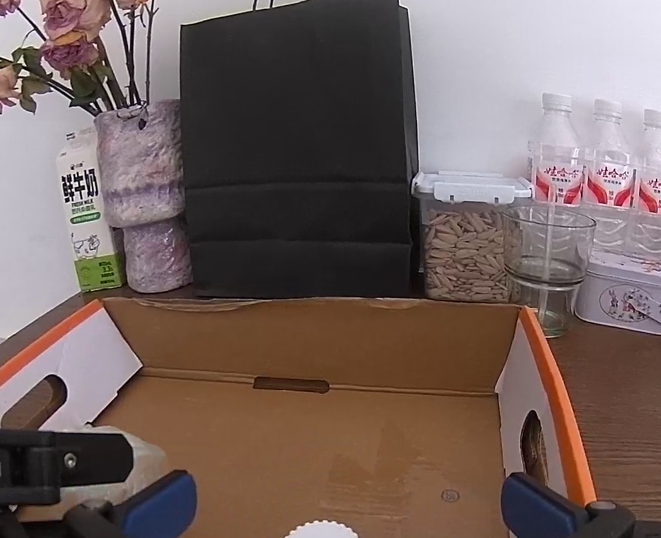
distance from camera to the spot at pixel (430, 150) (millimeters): 548
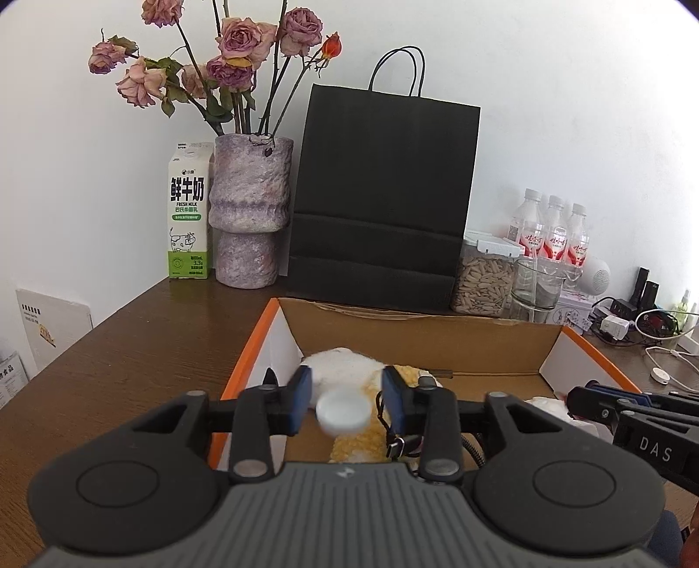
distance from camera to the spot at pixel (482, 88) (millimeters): 482
